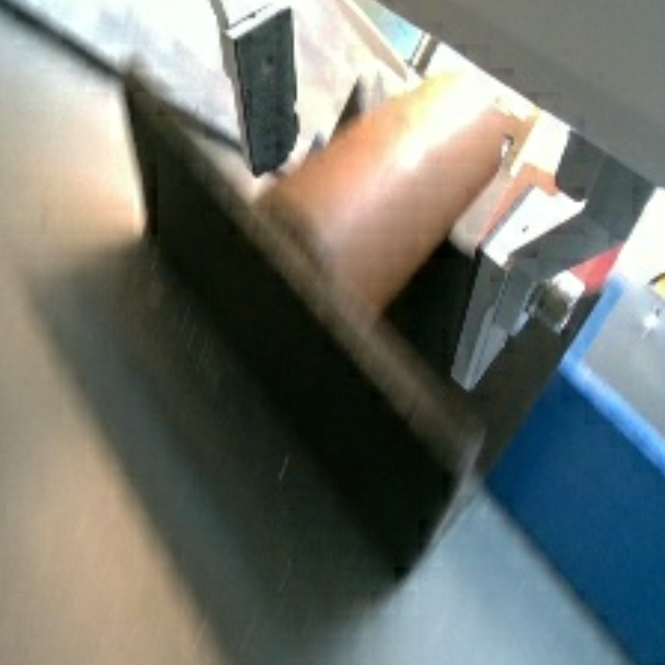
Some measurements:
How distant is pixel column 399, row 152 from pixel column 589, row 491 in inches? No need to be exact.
5
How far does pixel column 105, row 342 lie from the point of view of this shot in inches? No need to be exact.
4
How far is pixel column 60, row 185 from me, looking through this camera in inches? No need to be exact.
6
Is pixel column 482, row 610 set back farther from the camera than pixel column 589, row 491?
No
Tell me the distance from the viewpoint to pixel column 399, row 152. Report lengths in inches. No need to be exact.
5
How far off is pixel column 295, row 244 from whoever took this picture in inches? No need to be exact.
4
